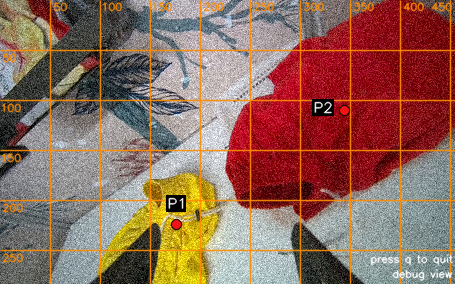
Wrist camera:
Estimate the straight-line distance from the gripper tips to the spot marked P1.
About 29.0 centimeters straight-line.
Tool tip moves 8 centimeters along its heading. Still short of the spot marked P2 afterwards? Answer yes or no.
yes
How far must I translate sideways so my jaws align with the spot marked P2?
Probably 13.0 centimeters right.
